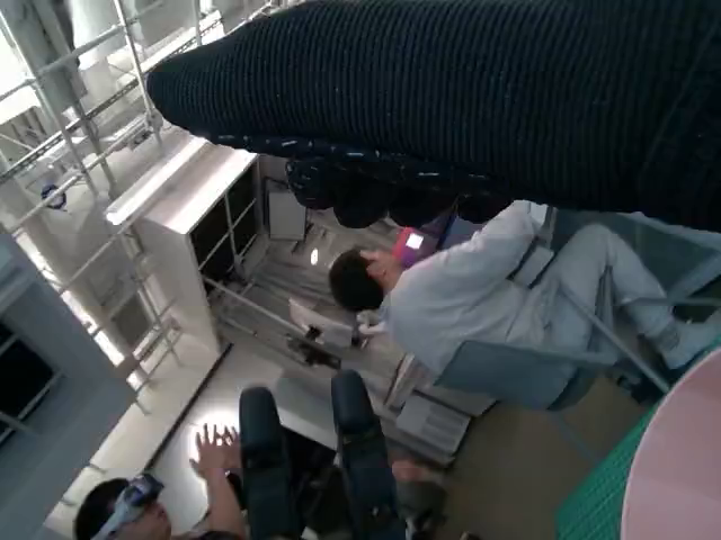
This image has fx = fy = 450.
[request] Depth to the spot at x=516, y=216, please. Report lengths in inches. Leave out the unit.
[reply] 53.0
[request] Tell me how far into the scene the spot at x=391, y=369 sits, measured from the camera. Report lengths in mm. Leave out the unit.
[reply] 4345
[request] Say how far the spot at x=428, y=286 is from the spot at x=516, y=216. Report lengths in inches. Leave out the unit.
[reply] 13.1
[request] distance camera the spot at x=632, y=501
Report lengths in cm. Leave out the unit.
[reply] 29.8
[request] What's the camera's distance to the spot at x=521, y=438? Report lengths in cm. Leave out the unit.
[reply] 285.0
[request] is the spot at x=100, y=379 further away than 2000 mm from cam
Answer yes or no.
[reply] Yes
